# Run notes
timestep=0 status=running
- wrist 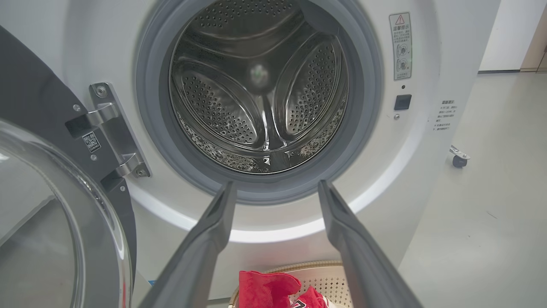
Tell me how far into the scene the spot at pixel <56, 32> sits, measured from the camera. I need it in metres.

0.19m.

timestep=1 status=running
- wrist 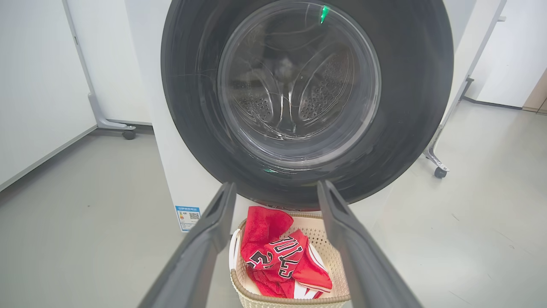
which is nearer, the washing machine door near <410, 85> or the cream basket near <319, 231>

The washing machine door.

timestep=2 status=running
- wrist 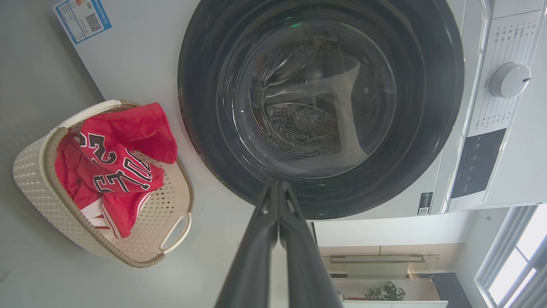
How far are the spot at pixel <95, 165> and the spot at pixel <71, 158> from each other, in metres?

0.04m.

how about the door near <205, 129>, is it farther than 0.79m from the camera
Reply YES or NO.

NO.

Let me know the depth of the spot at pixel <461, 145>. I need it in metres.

0.33m.

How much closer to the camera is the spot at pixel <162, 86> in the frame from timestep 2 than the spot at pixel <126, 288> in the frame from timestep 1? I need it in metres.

0.16m.

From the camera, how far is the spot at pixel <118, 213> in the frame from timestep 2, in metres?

0.32m.

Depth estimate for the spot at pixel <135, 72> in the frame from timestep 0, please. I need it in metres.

0.24m.

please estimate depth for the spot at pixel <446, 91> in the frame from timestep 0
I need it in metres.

0.27m.

